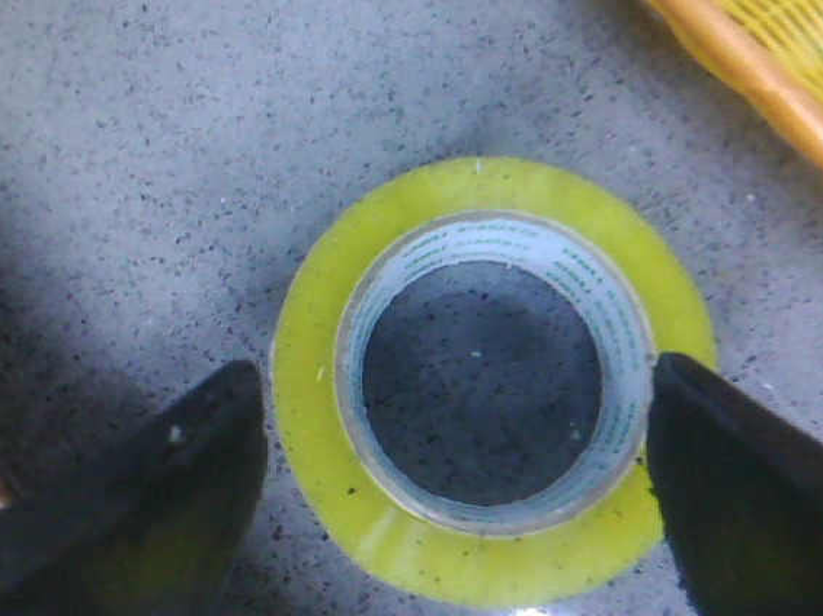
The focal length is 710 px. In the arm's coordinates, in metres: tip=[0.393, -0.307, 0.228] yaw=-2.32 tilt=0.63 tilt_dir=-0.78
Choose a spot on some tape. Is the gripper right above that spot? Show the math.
Tape: pixel (538, 549)
Where the gripper would land: (434, 438)
Error right in the picture ≈ 0.023 m
Error up in the picture ≈ -0.023 m
Picture right, in the arm's axes = (cos(yaw), sin(yaw)) = (cos(-2.32), sin(-2.32)) = (-0.681, -0.732)
Picture up, in the arm's axes = (-sin(yaw), cos(yaw)) = (0.732, -0.681)
Move = error right × picture right + error up × picture up = 0.023 × (-0.681, -0.732) + (-0.023) × (0.732, -0.681) = (-0.032, -0.001) m
Goal = tip + move = (0.393, -0.307) + (-0.032, -0.001) = (0.361, -0.308) m
Length of the move = √((-0.032)² + (-0.001)²) = 0.032 m
Lined up (within 0.02 m)? 0.032 ≥ 0.02, so no
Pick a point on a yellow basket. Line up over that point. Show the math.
Yellow basket: pixel (797, 9)
Where the gripper would land: (434, 438)
Error right in the picture ≈ 0.098 m
Error up in the picture ≈ 0.120 m
Picture right, in the arm's axes = (cos(yaw), sin(yaw)) = (cos(-2.32), sin(-2.32)) = (-0.681, -0.732)
Picture up, in the arm's axes = (-sin(yaw), cos(yaw)) = (0.732, -0.681)
Move = error right × picture right + error up × picture up = 0.098 × (-0.681, -0.732) + 0.120 × (0.732, -0.681) = (0.021, -0.153) m
Goal = tip + move = (0.393, -0.307) + (0.021, -0.153) = (0.414, -0.460) m
Length of the move = √(0.021² + (-0.153)²) = 0.154 m
Lined up before moving (within 0.02 m)? 0.154 ≥ 0.02, so no
